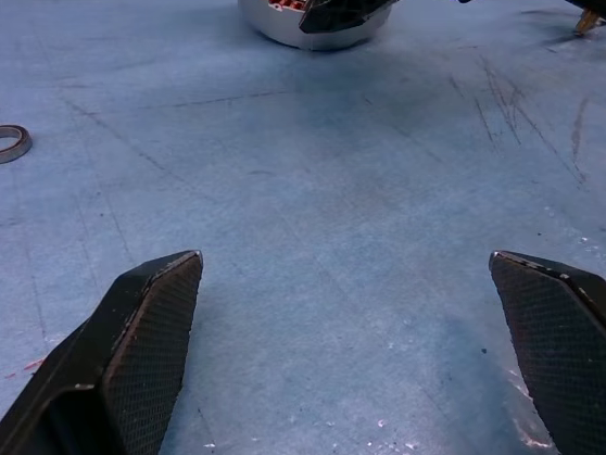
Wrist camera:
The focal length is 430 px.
1. From this vantage point, how far off is pixel (272, 139)?
174 mm.
2. What's the z-distance of pixel (63, 276) from the camera?
120 mm.
3. Tell me how much more distant the housing at (279, 10) is than pixel (530, 351).
135 mm.
